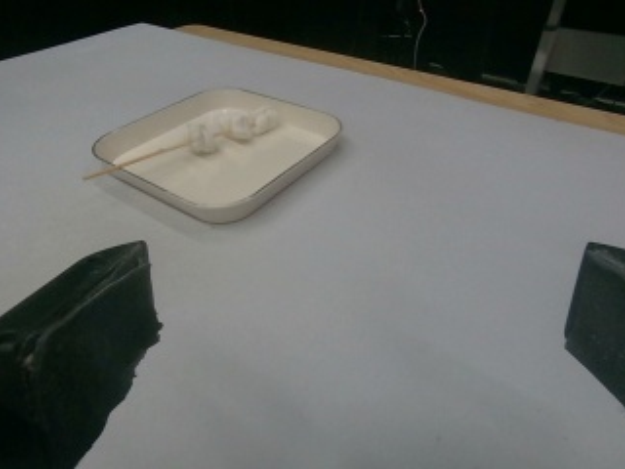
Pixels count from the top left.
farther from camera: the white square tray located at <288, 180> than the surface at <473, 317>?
Yes.
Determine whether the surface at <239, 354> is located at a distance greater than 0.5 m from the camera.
No.
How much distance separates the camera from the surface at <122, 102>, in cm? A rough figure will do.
42
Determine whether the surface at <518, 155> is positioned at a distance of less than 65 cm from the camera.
Yes.
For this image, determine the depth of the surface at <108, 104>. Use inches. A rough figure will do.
16
